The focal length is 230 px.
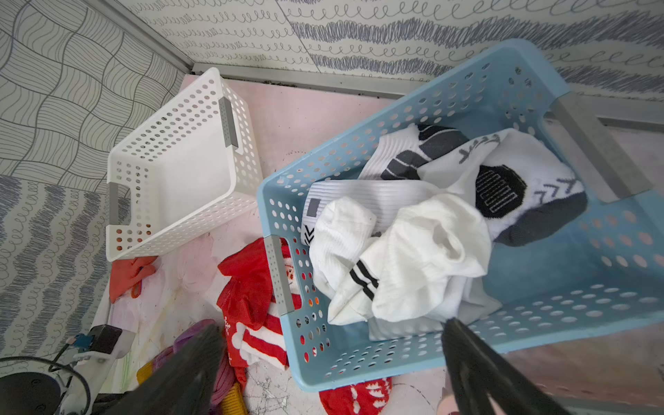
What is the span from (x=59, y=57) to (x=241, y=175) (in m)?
0.42

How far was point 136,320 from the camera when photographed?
18.03 inches

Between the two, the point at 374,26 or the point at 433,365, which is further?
the point at 374,26

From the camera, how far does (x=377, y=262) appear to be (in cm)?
21.0

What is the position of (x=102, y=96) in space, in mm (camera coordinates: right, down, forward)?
(-460, -202, 471)

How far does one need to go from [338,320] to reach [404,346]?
6.5cm

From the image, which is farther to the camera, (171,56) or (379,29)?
(171,56)

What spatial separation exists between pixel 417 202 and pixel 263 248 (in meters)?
0.23

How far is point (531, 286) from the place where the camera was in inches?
8.71

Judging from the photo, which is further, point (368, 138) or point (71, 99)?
point (71, 99)

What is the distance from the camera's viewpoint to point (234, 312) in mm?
314

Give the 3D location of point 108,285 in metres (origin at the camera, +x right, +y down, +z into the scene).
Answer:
(-0.492, 0.172, 0.519)

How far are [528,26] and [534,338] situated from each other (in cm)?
23.8

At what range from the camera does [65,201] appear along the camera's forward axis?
46.5 cm

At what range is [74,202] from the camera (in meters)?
0.48

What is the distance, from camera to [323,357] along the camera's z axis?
0.24 m

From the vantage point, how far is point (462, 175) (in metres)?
0.19

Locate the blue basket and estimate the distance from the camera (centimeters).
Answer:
(394, 359), 19.9 centimeters
